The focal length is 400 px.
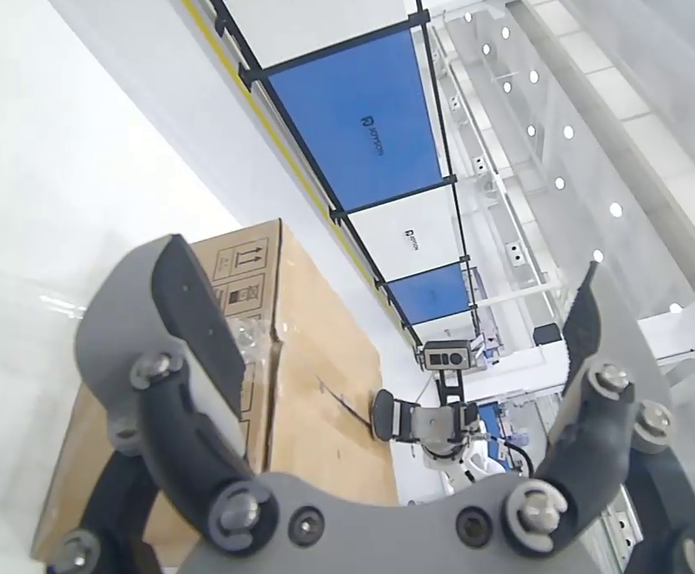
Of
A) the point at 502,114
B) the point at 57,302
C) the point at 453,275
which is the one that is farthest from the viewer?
the point at 502,114

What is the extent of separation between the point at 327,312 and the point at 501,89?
919.7cm

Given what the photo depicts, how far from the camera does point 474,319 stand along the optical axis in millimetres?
5782

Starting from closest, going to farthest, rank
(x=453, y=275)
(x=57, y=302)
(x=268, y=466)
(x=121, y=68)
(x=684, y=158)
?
(x=268, y=466) < (x=57, y=302) < (x=121, y=68) < (x=453, y=275) < (x=684, y=158)

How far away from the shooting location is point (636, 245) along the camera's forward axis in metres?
6.426

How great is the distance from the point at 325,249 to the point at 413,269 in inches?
63.80

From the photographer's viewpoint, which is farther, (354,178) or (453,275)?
(453,275)

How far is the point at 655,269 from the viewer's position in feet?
20.133

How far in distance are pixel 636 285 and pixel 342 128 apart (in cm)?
641.4

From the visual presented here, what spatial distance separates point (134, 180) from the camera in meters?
0.434

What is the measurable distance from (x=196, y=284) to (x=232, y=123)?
7.565ft

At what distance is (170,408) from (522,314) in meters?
8.222

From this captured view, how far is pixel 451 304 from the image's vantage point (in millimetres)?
5371

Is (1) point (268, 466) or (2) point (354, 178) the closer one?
(1) point (268, 466)

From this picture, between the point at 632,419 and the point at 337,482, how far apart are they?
1.027 feet

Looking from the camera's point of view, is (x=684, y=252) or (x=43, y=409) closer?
(x=43, y=409)

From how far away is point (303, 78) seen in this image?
8.010ft

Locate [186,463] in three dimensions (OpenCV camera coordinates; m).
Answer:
(-0.027, 0.030, 0.073)

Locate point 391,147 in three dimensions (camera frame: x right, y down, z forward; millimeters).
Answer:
(336, -1073, 2970)

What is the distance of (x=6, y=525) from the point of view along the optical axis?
0.260m

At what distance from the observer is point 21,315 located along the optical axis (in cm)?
29.8

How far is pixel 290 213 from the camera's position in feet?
8.768

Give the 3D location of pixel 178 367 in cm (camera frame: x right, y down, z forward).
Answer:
(-3.4, 1.6, 8.6)
